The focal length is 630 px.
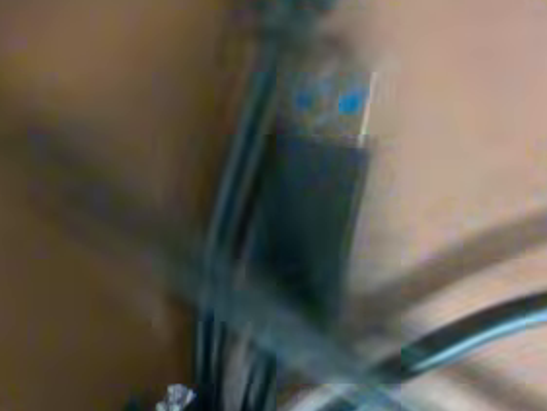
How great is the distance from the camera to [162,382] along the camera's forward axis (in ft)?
0.326

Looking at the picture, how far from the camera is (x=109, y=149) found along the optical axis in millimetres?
95

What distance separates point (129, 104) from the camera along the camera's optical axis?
9.6cm

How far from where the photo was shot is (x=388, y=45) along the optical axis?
0.353 ft

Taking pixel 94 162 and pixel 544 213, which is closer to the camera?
pixel 94 162

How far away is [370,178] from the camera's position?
108 millimetres

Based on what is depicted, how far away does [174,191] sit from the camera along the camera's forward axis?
9.8 centimetres

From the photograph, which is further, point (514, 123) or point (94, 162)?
point (514, 123)

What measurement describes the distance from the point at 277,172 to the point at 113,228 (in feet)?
0.090

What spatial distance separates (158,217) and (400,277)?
0.137 feet

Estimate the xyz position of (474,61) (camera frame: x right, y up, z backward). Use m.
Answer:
(0.032, 0.023, -0.112)

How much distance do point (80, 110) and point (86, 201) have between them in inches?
0.55

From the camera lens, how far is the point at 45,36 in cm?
9.2

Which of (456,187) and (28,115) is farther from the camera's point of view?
(456,187)

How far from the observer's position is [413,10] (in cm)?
10.9

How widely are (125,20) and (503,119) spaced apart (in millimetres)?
64

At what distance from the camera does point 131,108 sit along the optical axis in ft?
0.314

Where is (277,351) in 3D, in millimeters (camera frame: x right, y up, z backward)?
(0, -24, -105)

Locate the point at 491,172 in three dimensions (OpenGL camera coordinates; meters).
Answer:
(0.035, 0.005, -0.114)

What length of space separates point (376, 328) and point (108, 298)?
0.148 ft
